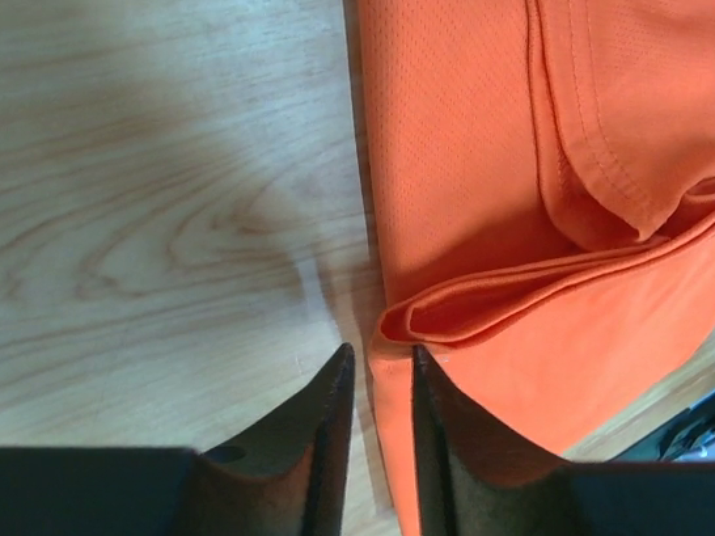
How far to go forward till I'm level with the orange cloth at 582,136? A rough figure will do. The orange cloth at 582,136: 6 centimeters.
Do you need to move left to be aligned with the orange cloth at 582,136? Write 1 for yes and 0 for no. 0
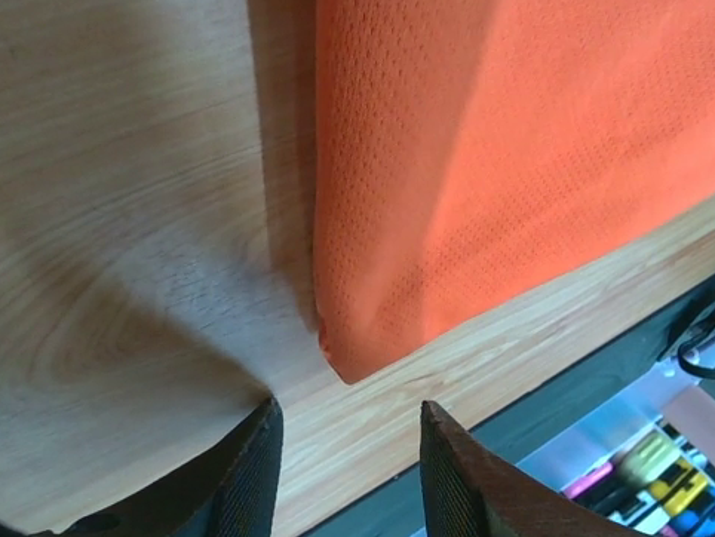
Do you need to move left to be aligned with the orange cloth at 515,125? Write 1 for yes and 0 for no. 0
